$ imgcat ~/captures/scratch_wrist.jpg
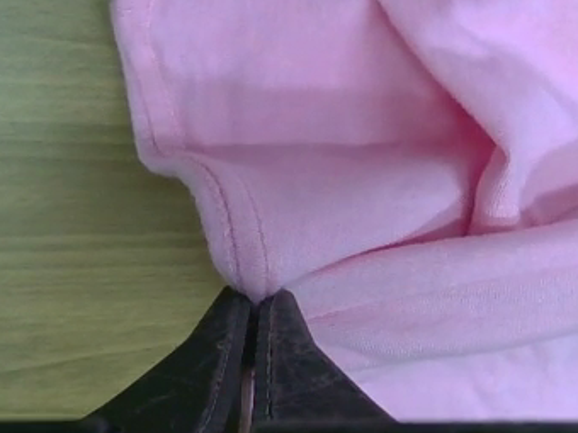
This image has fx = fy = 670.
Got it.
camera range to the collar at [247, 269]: 14.1 cm
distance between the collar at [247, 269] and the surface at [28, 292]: 9.3 cm
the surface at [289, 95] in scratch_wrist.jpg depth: 18.9 cm
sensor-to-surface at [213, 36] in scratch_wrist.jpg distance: 17.7 cm
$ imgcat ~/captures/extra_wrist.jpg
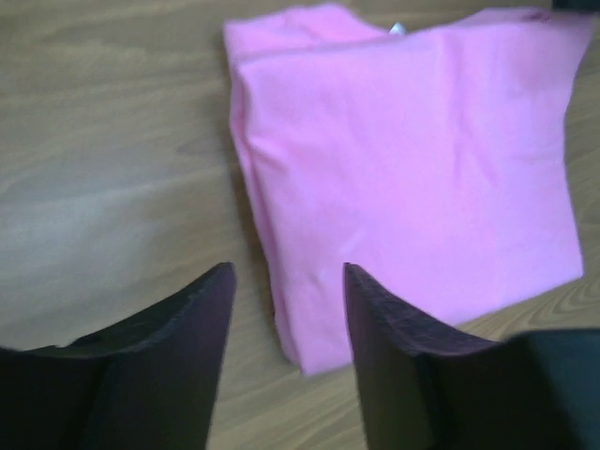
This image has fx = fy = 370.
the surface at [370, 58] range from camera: 22.2 cm
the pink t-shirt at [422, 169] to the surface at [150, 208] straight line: 17.3 cm
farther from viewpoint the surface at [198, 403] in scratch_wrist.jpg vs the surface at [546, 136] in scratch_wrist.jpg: The surface at [546, 136] in scratch_wrist.jpg
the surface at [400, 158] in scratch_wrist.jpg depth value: 19.9 cm
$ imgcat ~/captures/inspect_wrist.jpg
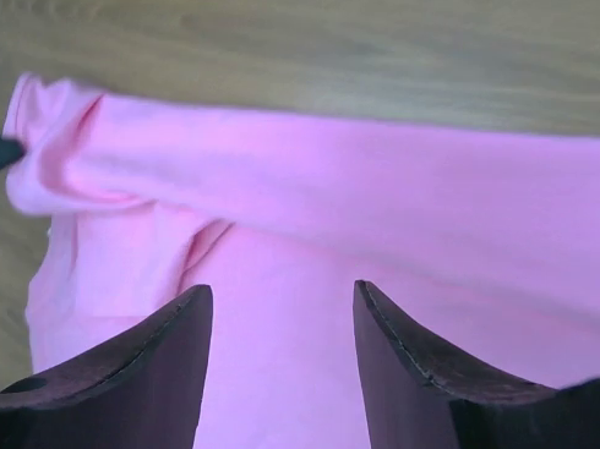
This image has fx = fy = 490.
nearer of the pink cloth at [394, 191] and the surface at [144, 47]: The pink cloth at [394, 191]
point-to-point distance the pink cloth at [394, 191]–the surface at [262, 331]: 12.0 cm
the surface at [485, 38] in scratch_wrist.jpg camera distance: 18.9 cm
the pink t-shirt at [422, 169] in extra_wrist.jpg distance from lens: 24.1 cm
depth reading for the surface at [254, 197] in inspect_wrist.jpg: 29.3 cm
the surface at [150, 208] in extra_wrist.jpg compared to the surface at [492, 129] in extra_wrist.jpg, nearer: The surface at [150, 208] in extra_wrist.jpg
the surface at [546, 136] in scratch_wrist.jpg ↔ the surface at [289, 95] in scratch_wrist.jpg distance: 8.0 cm
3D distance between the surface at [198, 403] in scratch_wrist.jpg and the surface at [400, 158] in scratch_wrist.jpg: 13.1 cm
